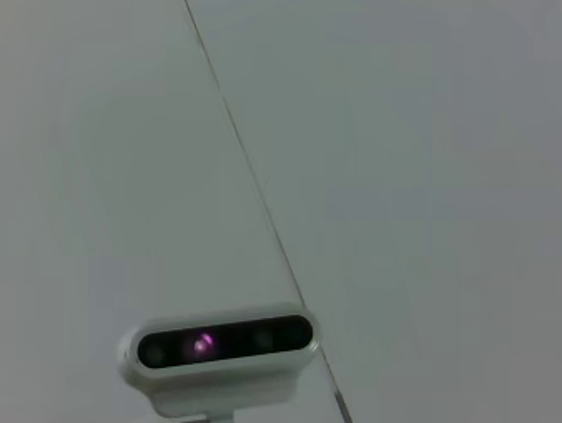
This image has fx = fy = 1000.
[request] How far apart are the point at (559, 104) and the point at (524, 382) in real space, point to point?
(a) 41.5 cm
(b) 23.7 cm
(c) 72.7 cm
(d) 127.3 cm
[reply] (b) 23.7 cm
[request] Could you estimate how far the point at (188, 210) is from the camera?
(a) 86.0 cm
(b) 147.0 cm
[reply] (a) 86.0 cm
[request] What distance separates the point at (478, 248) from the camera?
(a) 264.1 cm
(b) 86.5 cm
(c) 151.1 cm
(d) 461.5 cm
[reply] (b) 86.5 cm
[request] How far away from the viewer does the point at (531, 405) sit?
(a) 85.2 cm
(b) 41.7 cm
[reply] (a) 85.2 cm
